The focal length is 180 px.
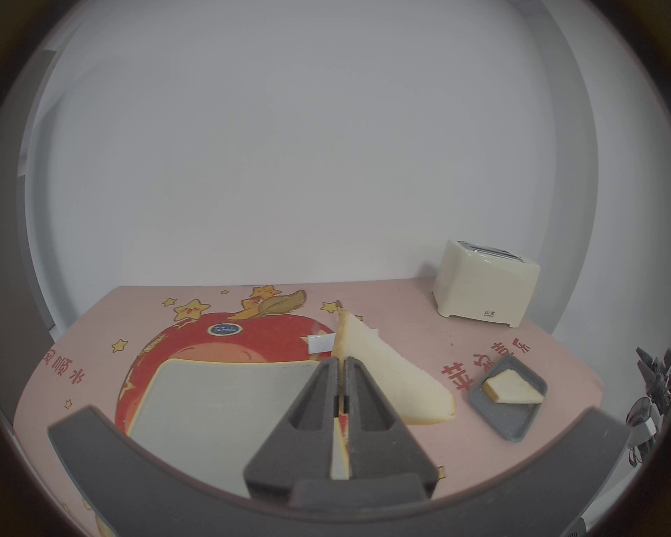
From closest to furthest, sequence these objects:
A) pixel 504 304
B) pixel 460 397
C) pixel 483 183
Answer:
pixel 460 397 < pixel 504 304 < pixel 483 183

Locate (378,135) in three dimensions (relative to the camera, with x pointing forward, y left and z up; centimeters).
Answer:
(38.8, -10.2, 33.2)

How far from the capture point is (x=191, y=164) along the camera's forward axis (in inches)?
12.39

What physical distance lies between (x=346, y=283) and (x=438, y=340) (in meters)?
0.278

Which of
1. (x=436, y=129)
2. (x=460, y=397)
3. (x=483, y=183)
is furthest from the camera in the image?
(x=483, y=183)

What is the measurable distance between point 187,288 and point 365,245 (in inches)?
19.38

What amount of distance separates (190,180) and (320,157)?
1.028 ft

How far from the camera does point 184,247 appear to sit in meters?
0.376

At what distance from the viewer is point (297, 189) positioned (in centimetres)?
39.8

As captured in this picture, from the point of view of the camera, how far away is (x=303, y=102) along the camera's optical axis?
325 mm

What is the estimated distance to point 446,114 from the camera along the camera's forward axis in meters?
0.391

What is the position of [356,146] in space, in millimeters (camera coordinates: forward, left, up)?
(390, -46, 294)

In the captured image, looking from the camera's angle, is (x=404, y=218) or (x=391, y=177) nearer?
(x=391, y=177)

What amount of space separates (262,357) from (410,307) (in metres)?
0.333

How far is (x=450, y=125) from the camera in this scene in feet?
1.330

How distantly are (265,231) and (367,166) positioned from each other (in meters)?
0.293

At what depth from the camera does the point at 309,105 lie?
0.331 metres

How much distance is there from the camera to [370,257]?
504 millimetres

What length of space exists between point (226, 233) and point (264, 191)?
0.443 feet

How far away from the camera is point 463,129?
0.415m

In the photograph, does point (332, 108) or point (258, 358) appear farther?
point (332, 108)

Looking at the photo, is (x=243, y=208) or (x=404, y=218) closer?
(x=243, y=208)

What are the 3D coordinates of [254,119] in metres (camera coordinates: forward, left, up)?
(0.315, 0.184, 0.334)
